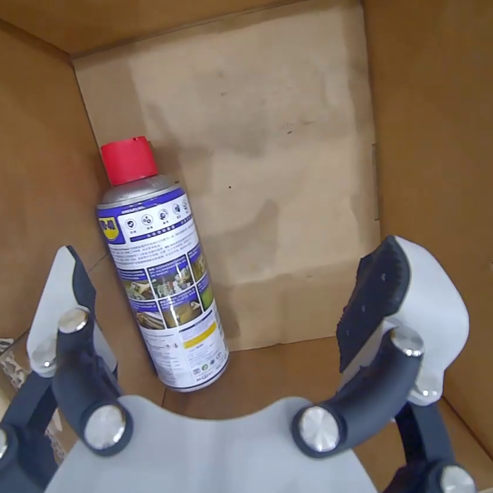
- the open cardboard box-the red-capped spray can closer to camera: The open cardboard box
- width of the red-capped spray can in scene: 2.5 in
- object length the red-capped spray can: 7.6 in
